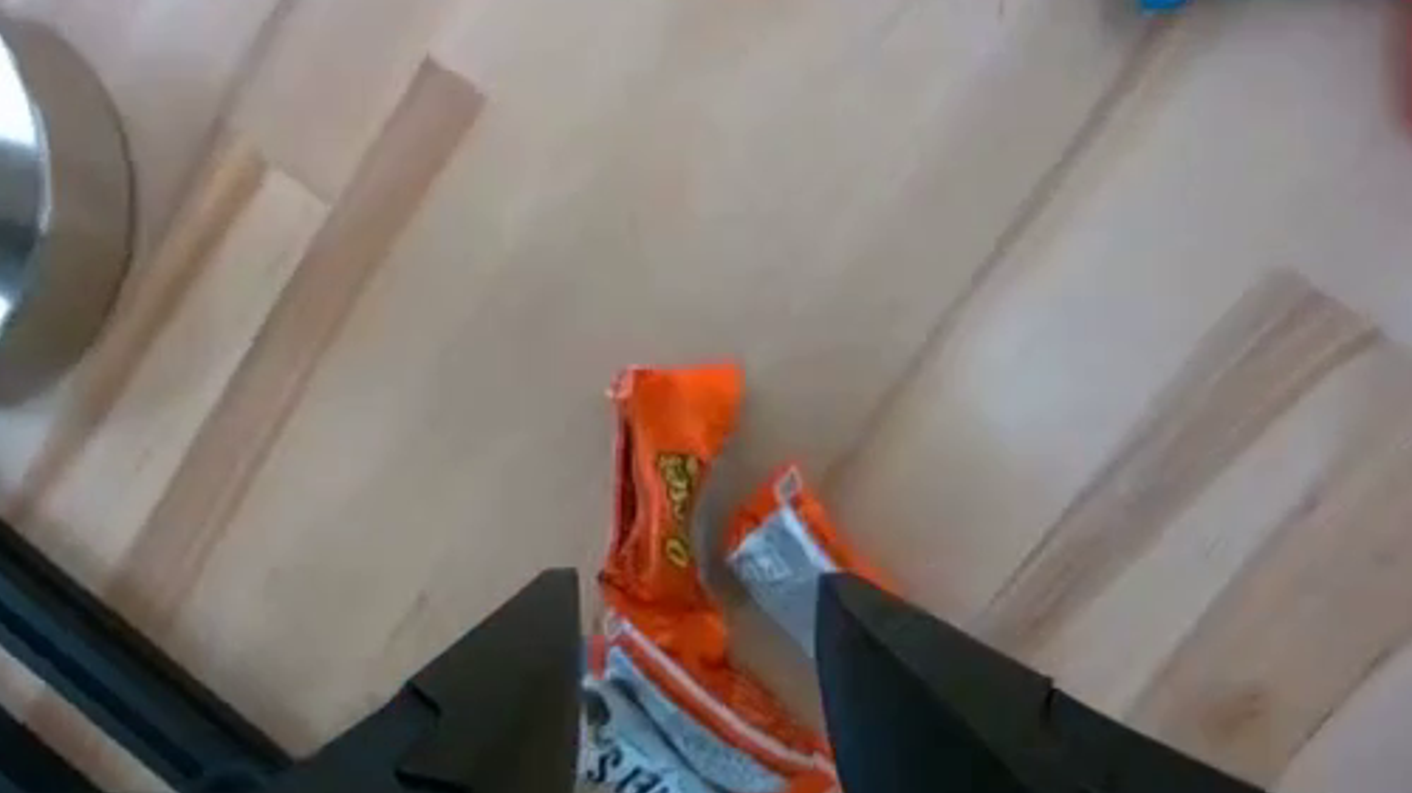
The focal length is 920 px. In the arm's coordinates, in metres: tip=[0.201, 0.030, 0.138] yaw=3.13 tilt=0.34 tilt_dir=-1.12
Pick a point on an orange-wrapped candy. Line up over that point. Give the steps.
Orange-wrapped candy: pixel (670, 472)
Spot straight below the gripper: (740, 497)
Offset right in the image ≈ -0.017 m
Offset up in the image ≈ 0.008 m
Image right, in the arm's axes = (cos(yaw), sin(yaw)) = (cos(3.13), sin(3.13)) = (-1.000, 0.012)
Image up, in the arm's axes = (-sin(yaw), cos(yaw)) = (-0.012, -1.000)
Move = offset right · image right + offset up · image up = -0.017 · (-1.000, 0.012) + 0.008 · (-0.012, -1.000) = (0.017, -0.008) m
Goal = tip + move = (0.201, 0.030) + (0.017, -0.008) = (0.218, 0.022) m
Distance to move = √(0.017² + (-0.008)²) = 0.019 m
Lined up to begin with (within 0.02 m)? 0.019 < 0.02, so yes
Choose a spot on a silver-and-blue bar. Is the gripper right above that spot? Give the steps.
Silver-and-blue bar: pixel (679, 780)
Spot straight below the gripper: (740, 497)
Offset right in the image ≈ -0.016 m
Offset up in the image ≈ -0.078 m
Image right, in the arm's axes = (cos(yaw), sin(yaw)) = (cos(3.13), sin(3.13)) = (-1.000, 0.012)
Image up, in the arm's axes = (-sin(yaw), cos(yaw)) = (-0.012, -1.000)
Move = offset right · image right + offset up · image up = -0.016 · (-1.000, 0.012) + (-0.078) · (-0.012, -1.000) = (0.017, 0.078) m
Goal = tip + move = (0.201, 0.030) + (0.017, 0.078) = (0.218, 0.108) m
Distance to move = √(0.017² + 0.078²) = 0.080 m
Lined up (within 0.02 m)? 0.080 ≥ 0.02, so no
